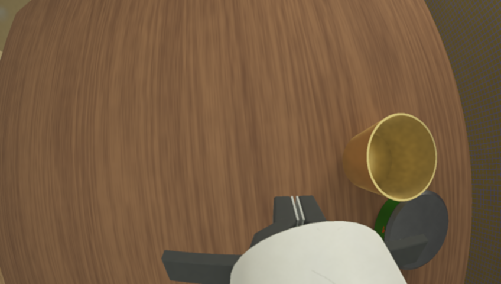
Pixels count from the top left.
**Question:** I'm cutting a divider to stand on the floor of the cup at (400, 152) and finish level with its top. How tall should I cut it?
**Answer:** 0.074 metres

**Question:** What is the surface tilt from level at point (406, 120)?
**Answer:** 87°

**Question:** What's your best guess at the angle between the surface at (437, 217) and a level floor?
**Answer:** 0°

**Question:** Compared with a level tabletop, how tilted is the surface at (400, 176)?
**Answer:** 87°

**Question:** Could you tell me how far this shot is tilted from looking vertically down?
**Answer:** 9°

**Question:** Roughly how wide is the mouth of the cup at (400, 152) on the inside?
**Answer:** 0.063 metres

